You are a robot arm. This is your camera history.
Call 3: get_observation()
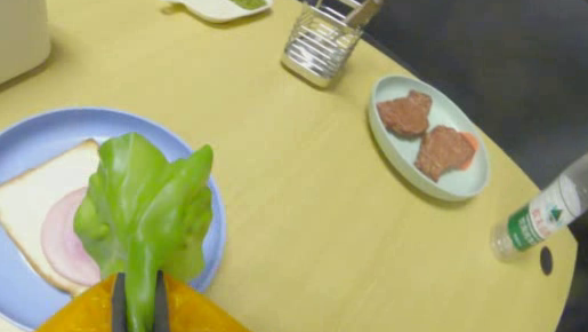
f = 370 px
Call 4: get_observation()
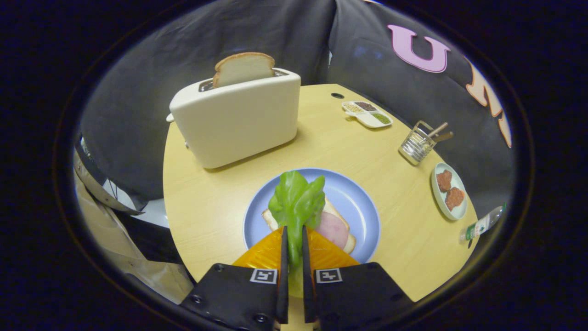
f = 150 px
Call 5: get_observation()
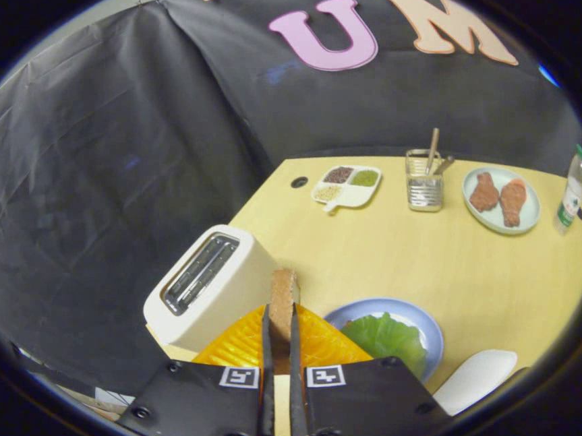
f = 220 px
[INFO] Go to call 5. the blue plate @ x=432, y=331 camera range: 22.0 cm
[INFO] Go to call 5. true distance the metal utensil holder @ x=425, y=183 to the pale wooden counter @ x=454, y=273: 19.9 cm
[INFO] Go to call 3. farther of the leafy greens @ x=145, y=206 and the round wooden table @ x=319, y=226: the round wooden table
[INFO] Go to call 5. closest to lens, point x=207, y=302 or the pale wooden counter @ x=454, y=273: point x=207, y=302
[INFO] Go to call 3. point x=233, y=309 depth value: 26.7 cm
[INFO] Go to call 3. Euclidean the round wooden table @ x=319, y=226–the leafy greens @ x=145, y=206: 22.8 cm
